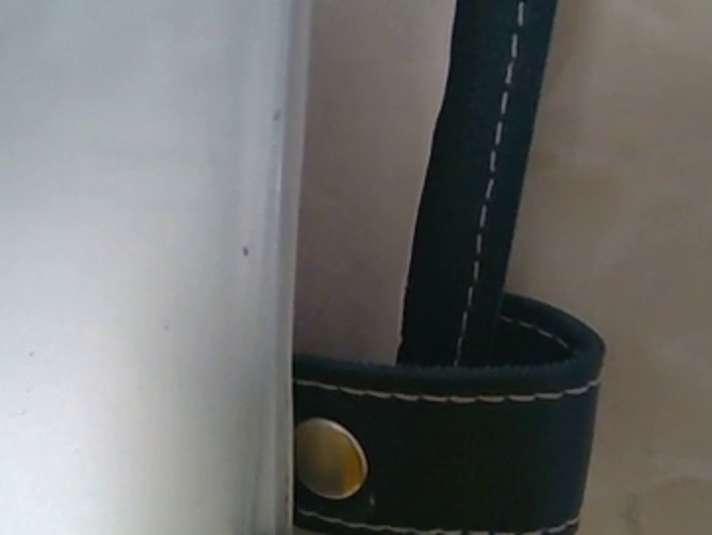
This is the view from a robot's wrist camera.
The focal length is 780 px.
Q1. How far into the scene is the point at (x=217, y=532), counting from the camera?
A1. approx. 9.0 cm

Q2. Let me know the depth of the point at (x=321, y=488).
A2. approx. 8.2 cm

Q3. Camera distance of the point at (x=152, y=512)?
A3. approx. 9.1 cm

Q4. Compute the depth of the point at (x=341, y=174) in camera coordinates.
A4. approx. 8.8 cm

Q5. I'm checking: the point at (x=67, y=419) further than 20 cm from the camera? Reply YES or NO.
A5. NO

